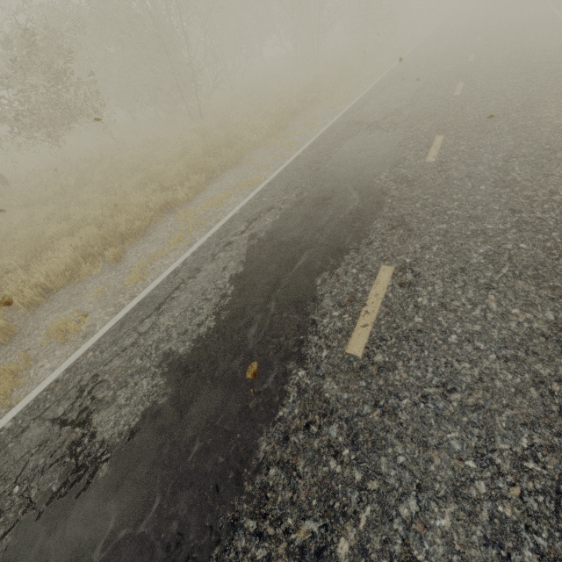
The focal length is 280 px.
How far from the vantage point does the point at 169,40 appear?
12.1 m

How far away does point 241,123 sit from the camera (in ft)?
40.7

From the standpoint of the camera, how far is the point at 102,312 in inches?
193

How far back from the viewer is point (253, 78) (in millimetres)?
21141

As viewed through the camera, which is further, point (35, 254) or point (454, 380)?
point (35, 254)

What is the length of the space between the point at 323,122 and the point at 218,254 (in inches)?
316

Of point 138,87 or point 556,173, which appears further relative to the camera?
point 138,87

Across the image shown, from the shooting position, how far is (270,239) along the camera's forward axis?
5.08 metres

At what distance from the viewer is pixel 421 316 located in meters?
3.22

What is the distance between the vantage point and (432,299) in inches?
132

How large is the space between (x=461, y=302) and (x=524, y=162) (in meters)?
3.92

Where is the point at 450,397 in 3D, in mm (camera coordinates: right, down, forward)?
(1538, 1053, 2543)

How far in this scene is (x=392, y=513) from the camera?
2053mm

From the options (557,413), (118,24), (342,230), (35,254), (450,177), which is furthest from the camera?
(118,24)

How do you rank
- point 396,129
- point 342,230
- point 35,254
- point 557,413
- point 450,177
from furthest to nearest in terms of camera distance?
point 396,129, point 35,254, point 450,177, point 342,230, point 557,413

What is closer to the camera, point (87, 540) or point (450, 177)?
point (87, 540)

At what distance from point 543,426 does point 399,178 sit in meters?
4.69

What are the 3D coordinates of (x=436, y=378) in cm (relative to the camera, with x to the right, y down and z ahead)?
(149, 93, 269)

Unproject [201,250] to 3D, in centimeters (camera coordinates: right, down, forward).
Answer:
(-153, -58, 540)

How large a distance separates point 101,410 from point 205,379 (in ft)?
4.14

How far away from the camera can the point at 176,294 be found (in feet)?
14.9

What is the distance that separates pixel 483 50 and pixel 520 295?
15.6 m

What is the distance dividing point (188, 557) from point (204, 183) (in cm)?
795
